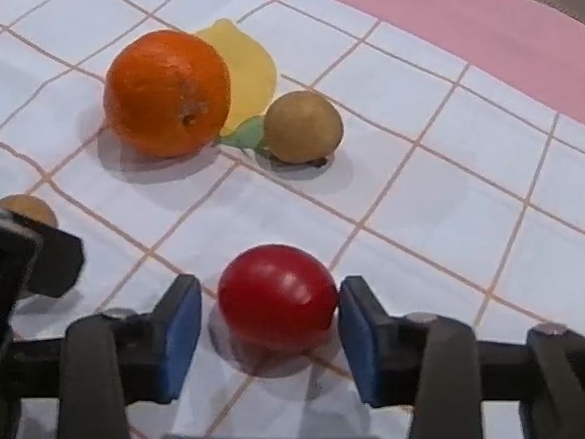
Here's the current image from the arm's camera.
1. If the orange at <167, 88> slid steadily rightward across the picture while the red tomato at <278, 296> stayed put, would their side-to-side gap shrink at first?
Yes.
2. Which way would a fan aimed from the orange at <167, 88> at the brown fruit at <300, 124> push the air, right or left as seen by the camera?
Right.
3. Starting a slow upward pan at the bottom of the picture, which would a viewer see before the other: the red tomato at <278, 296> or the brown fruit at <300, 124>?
The red tomato.
